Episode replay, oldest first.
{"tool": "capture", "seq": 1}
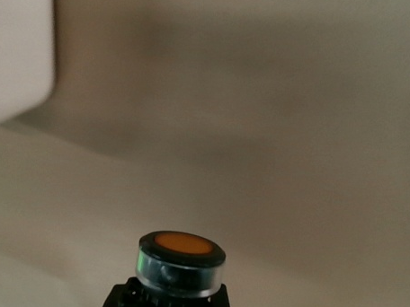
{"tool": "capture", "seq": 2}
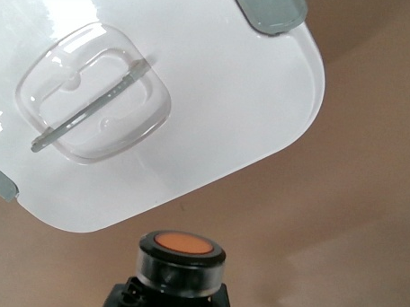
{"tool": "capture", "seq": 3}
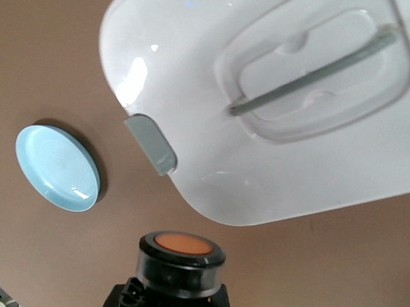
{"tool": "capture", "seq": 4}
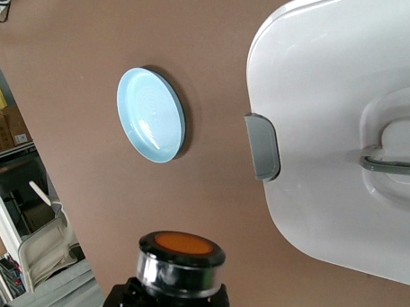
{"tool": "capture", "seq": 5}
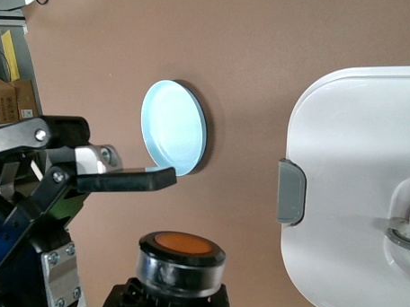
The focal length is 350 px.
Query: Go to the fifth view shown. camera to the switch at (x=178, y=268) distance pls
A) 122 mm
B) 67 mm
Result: A
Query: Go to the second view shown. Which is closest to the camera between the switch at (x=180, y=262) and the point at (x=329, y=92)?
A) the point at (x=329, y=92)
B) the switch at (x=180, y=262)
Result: B
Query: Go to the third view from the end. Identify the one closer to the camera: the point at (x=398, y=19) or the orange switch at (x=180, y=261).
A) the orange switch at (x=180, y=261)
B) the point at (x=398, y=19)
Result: A
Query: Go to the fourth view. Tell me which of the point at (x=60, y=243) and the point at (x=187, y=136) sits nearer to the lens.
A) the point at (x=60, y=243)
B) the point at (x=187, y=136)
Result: B
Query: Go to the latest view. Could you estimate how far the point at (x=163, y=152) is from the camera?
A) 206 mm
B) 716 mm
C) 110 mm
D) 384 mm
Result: B
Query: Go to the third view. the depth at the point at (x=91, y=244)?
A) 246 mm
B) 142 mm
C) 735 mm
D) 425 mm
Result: C
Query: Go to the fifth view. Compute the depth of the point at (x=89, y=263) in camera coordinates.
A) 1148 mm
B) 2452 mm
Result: A
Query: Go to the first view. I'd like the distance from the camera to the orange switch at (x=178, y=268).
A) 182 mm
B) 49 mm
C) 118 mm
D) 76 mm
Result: C
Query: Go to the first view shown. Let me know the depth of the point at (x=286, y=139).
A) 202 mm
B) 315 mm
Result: B
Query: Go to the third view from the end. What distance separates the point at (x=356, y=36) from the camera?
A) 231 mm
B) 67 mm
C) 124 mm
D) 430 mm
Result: A
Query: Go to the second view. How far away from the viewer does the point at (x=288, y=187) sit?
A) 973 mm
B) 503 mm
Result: B
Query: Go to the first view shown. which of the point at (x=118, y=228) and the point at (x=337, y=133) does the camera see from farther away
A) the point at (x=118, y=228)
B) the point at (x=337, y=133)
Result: A
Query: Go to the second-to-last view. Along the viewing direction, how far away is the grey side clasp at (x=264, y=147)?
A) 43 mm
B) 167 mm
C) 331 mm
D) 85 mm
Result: C
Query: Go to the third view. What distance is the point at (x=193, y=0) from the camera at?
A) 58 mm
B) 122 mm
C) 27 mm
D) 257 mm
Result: D
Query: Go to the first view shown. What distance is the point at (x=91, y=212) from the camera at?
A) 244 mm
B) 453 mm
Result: B
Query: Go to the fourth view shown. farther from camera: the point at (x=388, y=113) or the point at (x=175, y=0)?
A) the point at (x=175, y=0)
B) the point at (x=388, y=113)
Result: A
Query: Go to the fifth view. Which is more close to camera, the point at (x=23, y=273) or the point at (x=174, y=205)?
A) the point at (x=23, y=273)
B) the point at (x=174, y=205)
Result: A
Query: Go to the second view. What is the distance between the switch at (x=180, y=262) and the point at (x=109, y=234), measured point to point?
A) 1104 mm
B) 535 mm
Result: B
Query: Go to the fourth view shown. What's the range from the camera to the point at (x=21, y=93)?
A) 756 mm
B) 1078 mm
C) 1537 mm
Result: B
